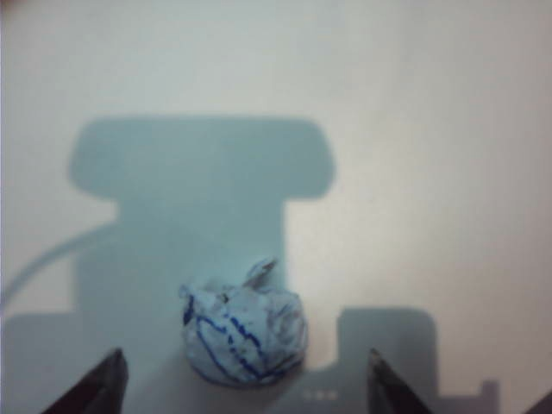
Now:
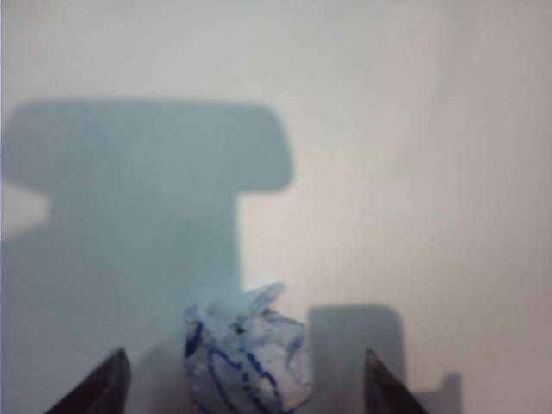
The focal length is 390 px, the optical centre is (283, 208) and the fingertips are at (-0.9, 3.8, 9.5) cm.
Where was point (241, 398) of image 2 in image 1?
[229, 358]
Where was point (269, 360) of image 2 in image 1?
[251, 323]
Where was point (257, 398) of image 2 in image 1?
[243, 358]
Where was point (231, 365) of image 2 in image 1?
[217, 329]
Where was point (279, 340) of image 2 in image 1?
[266, 306]
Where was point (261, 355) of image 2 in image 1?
[243, 319]
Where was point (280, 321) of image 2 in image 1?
[272, 292]
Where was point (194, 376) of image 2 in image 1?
[189, 343]
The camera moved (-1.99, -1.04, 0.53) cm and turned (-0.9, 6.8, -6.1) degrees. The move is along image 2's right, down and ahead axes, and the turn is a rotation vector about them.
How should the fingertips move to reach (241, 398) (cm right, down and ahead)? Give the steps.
Match in image 1: (229, 358)
Lens distortion: small
With the camera's turn undone = (229, 358) rotated by (0.9, -6.8, 6.1) degrees = (166, 346)
Disparity in x = 166 - 241 = -75 px
Pixels from centre = 166 - 283 = -117 px
Depth = (focal length * move right - pixels from centre * move ahead) / disparity = (390 * (-1.99) - (-117) * 0.53) / (-75) = (-776.1 - (-62.01)) / (-75) = -714.09 / (-75) = 9.5 cm
Right of the camera = (x - centre x) * depth / focal length = (241 - 283) * 9.5 / 390 = -1.0 cm
Down from the camera = (y - centre y) * depth / focal length = (398 - 208) * 9.5 / 390 = 4.6 cm
Offset = (right, down, depth) - fingertips = (-1.0, 4.6, 9.5) - (-0.9, 3.8, 9.5) = (-0.1, 0.8, 0.0) cm
If I closed now, would that point be between the fingertips? yes
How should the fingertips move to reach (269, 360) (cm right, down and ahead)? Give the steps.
Match in image 1: (251, 323)
Lens distortion: small
With the camera's turn undone = (251, 323) rotated by (0.9, -6.8, 6.1) degrees = (192, 312)
Disparity in x = 192 - 269 = -77 px
Pixels from centre = 192 - 283 = -91 px
Depth = (focal length * move right - pixels from centre * move ahead) / disparity = (390 * (-1.99) - (-91) * 0.53) / (-77) = (-776.1 - (-48.23)) / (-77) = -727.87 / (-77) = 9.5 cm
Right of the camera = (x - centre x) * depth / focal length = (269 - 283) * 9.5 / 390 = -0.3 cm
Down from the camera = (y - centre y) * depth / focal length = (360 - 208) * 9.5 / 390 = 3.7 cm
Offset = (right, down, depth) - fingertips = (-0.3, 3.7, 9.5) - (-0.9, 3.8, 9.5) = (0.6, -0.1, 0.0) cm
If I closed now, would that point be between the fingertips? yes
